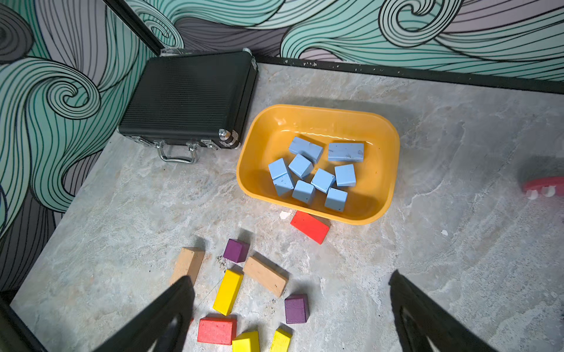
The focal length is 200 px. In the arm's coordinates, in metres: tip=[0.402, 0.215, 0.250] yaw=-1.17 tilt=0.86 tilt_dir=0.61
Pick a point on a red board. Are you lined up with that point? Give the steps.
Red board: pixel (304, 221)
Where the gripper would land if it went straight down: (323, 267)
Offset right in the image: about -0.027 m
Offset up in the image: about 0.065 m
Image right, in the arm's axes = (cos(yaw), sin(yaw)) = (cos(-1.17), sin(-1.17)) = (0.390, -0.921)
Image up, in the arm's axes = (-sin(yaw), cos(yaw)) = (0.921, 0.390)
Move = offset right * image right + offset up * image up = -0.027 * (0.390, -0.921) + 0.065 * (0.921, 0.390) = (0.049, 0.050) m
New position = tip + move = (0.402, 0.215) + (0.049, 0.050) = (0.451, 0.265) m
Distance to move = sqrt(0.049^2 + 0.050^2) = 0.070 m
Lined up (within 0.02 m)? 0.070 >= 0.02, so no
